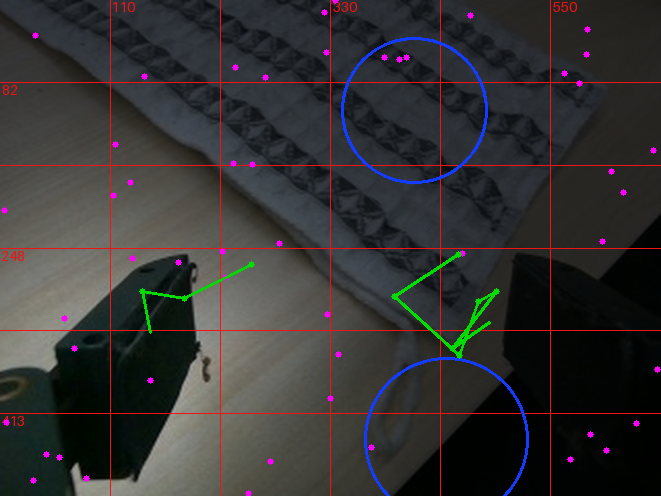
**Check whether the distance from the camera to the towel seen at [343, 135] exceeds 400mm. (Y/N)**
N

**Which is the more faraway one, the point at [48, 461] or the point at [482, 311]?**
the point at [482, 311]

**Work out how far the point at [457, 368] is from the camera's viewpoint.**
approx. 123mm

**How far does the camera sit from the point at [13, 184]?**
approx. 134mm

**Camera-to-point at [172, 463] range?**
approx. 103mm

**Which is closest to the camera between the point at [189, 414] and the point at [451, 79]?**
the point at [189, 414]

